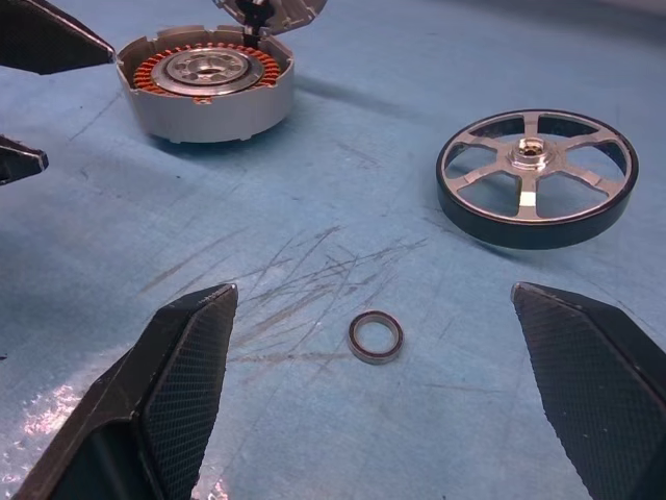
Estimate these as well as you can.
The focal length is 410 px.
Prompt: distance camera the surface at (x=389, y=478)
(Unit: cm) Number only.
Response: 12.2

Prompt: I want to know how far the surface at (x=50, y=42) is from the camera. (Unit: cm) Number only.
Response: 16.6

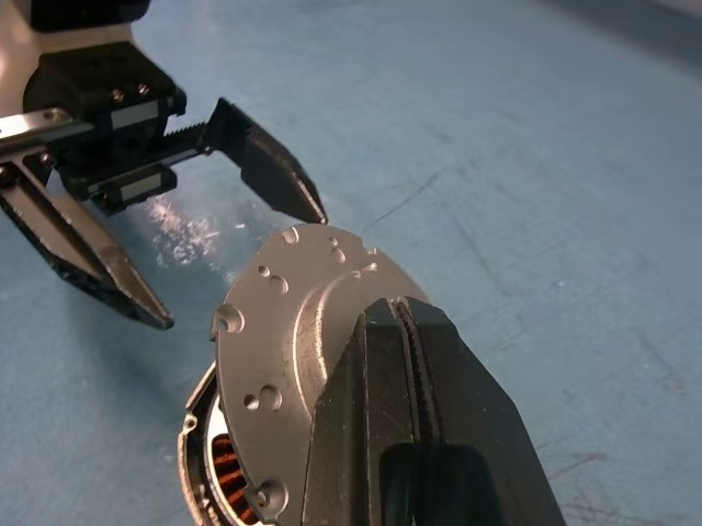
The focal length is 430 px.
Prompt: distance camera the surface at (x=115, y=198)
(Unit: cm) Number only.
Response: 17.9

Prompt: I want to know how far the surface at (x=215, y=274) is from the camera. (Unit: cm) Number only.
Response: 22.1

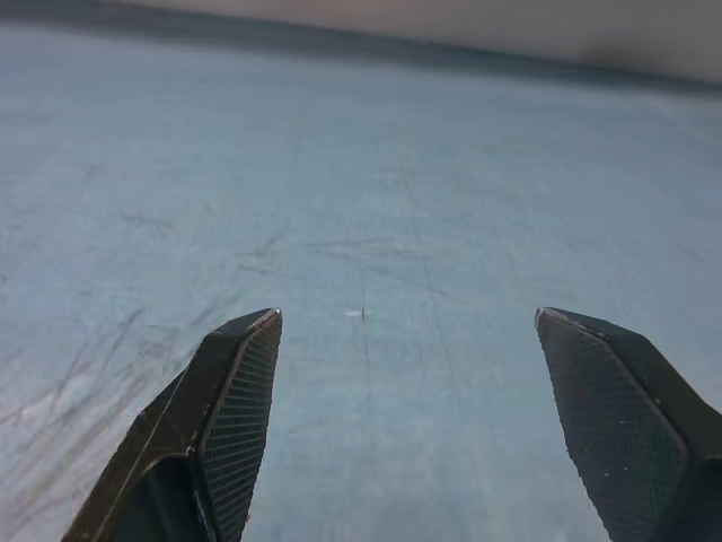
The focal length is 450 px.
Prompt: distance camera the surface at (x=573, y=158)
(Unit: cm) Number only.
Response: 36.5

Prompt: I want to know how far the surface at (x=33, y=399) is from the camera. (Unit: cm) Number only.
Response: 15.4

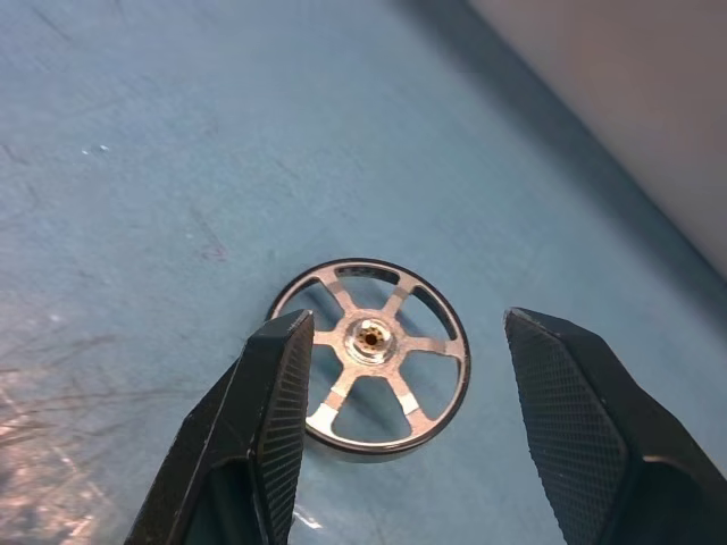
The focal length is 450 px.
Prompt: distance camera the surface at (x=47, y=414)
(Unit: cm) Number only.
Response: 14.8

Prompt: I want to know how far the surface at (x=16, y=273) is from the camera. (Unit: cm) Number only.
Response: 16.1

